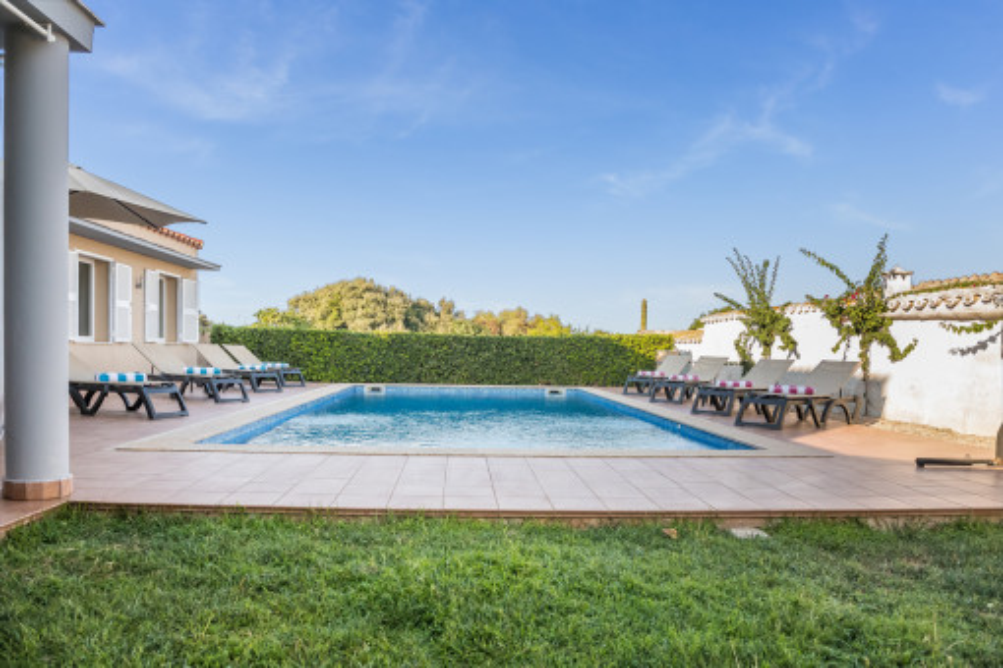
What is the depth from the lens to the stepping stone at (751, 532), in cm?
394.1
